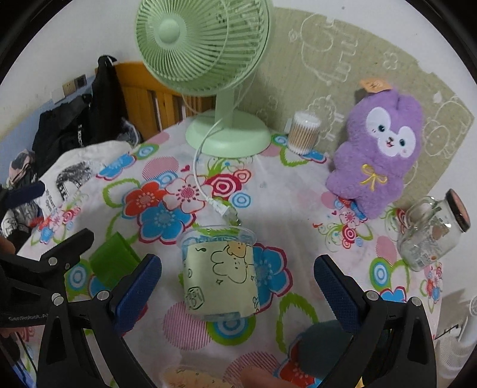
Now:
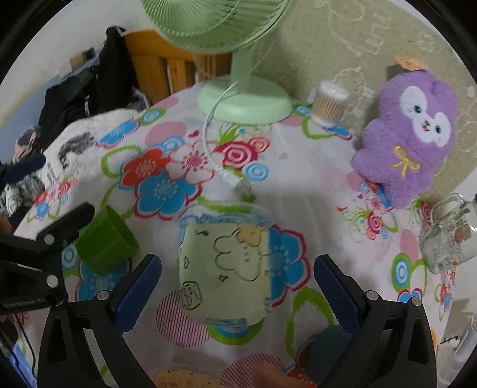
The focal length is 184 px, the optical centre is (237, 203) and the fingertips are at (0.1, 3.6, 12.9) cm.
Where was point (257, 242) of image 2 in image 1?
[243, 254]
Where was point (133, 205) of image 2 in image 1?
[137, 232]
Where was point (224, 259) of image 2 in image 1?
[219, 267]
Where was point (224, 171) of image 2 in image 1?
[213, 201]
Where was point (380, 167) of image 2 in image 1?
[350, 185]
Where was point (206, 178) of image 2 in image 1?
[199, 208]
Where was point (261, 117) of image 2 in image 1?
[244, 150]
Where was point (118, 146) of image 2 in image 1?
[118, 179]
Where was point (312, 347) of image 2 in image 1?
[301, 344]
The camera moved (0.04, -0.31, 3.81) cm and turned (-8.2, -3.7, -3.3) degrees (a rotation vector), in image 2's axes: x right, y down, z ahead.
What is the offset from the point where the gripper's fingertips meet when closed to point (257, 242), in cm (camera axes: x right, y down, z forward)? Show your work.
Same point in image 1: (243, 254)
Lens distortion: too large to triangulate
Depth by eye ~ 11.0 cm
Right of the camera = (x - centre x) * depth / focal length = (257 - 237) * 11.0 / 184 = 1.2 cm
Down from the camera = (y - centre y) * depth / focal length = (242 - 203) * 11.0 / 184 = 2.3 cm
From the fingertips = (right, down, depth) - fingertips = (1.2, 2.3, 11.0) - (0.1, 3.6, 12.9) = (1.1, -1.3, -1.9) cm
Between the fingers? maybe
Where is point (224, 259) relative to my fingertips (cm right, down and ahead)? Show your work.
Same point in image 1: (219, 267)
Lens distortion: too large to triangulate
Depth by eye ~ 9.9 cm
Right of the camera = (x - centre x) * depth / focal length = (224 - 237) * 9.9 / 184 = -0.7 cm
Down from the camera = (y - centre y) * depth / focal length = (259 - 203) * 9.9 / 184 = 3.0 cm
From the fingertips = (right, down, depth) - fingertips = (-0.7, 3.0, 9.9) - (0.1, 3.6, 12.9) = (-0.8, -0.6, -3.0) cm
Between the fingers? maybe
